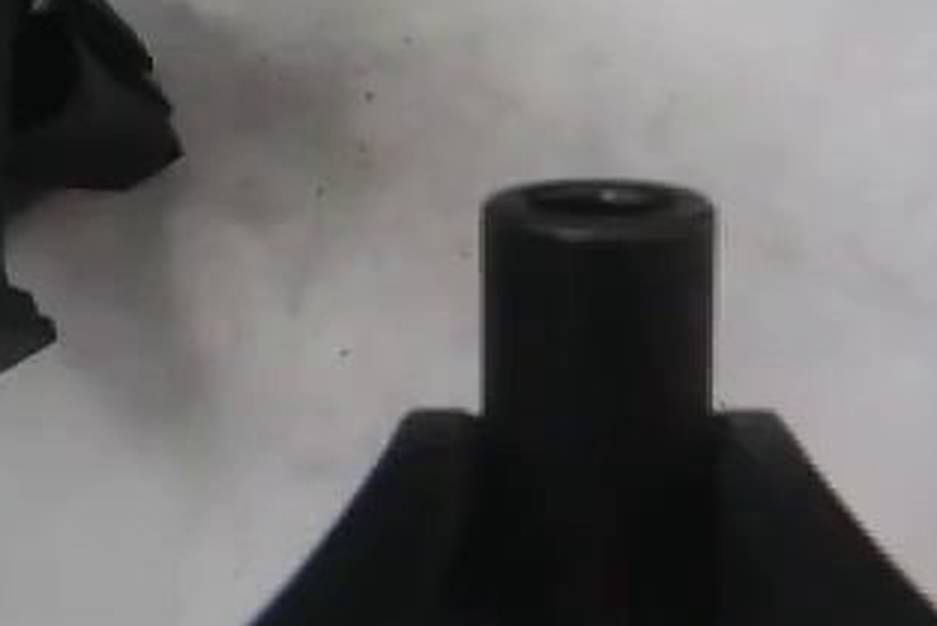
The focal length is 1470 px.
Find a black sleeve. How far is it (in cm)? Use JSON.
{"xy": [594, 402], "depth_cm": 10.5}
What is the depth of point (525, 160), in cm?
37.8
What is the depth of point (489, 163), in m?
0.377
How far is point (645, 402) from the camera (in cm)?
10.6
